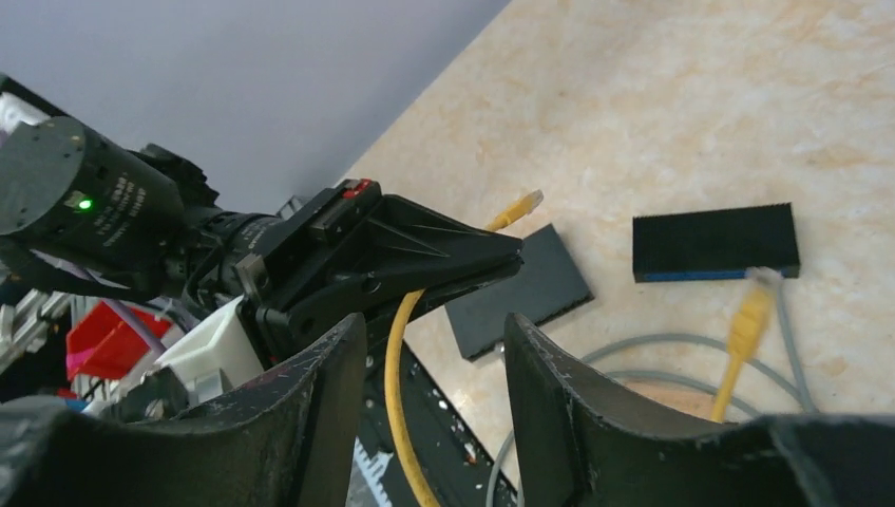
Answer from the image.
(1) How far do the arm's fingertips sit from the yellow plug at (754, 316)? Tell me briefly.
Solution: Distance is 37.6 cm.
